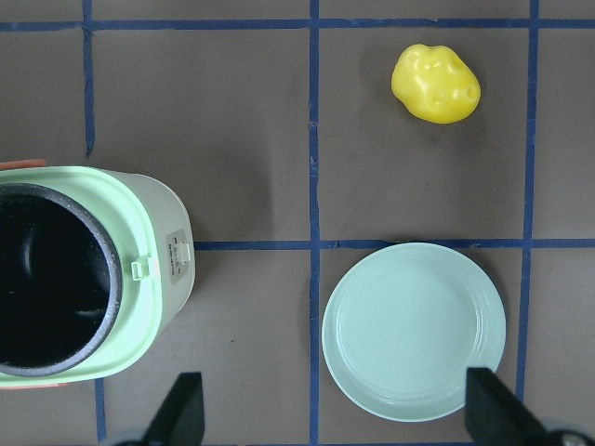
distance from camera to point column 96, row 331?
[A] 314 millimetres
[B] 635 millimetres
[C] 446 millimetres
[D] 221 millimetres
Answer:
[A] 314 millimetres
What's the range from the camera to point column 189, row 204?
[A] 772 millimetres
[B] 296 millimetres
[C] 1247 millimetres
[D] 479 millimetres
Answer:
[D] 479 millimetres
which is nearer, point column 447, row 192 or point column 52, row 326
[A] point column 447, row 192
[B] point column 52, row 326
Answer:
[B] point column 52, row 326
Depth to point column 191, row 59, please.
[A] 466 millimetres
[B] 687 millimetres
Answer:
[A] 466 millimetres
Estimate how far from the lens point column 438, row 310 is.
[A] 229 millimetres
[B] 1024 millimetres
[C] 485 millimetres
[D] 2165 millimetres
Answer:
[C] 485 millimetres
